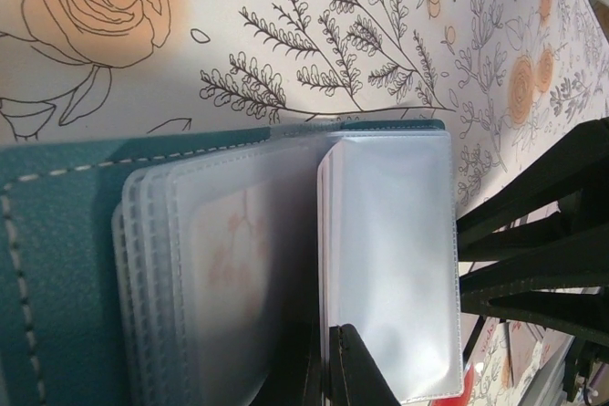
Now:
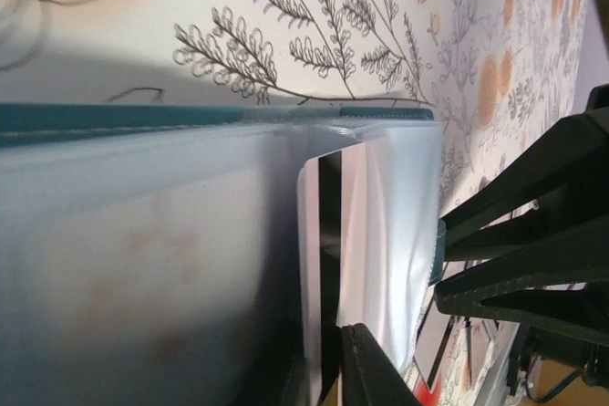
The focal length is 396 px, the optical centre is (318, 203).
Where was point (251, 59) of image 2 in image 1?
[262, 88]
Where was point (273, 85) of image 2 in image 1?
[282, 107]
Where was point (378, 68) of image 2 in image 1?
[387, 82]
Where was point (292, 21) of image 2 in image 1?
[298, 53]
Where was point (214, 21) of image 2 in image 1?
[231, 63]
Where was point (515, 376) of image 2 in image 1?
[572, 381]
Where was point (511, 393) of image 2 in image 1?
[569, 399]
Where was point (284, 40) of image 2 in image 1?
[292, 70]
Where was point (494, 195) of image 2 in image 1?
[507, 199]
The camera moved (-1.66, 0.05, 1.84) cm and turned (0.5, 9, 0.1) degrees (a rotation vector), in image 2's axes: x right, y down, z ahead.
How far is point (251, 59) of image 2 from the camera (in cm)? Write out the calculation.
In image 1: (262, 88)
Lens distortion: small
With the camera's turn undone = (262, 88) rotated by (-0.5, -9, -0.1) degrees = (197, 88)
Disparity in x = 197 - 251 = -54 px
Pixels from centre = 197 - 318 = -121 px
Depth = (focal length × move right - pixels from centre × move ahead) / disparity = (396 × (-1.66) - (-121) × 1.84) / (-54) = (-657.36 - (-222.64)) / (-54) = -434.72 / (-54) = 8.1 cm
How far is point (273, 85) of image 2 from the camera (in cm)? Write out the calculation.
In image 1: (282, 107)
Lens distortion: small
With the camera's turn undone = (282, 107) rotated by (-0.5, -9, -0.1) degrees = (218, 108)
Disparity in x = 218 - 273 = -55 px
Pixels from centre = 218 - 318 = -100 px
Depth = (focal length × move right - pixels from centre × move ahead) / disparity = (396 × (-1.66) - (-100) × 1.84) / (-55) = (-657.36 - (-184)) / (-55) = -473.36 / (-55) = 8.6 cm
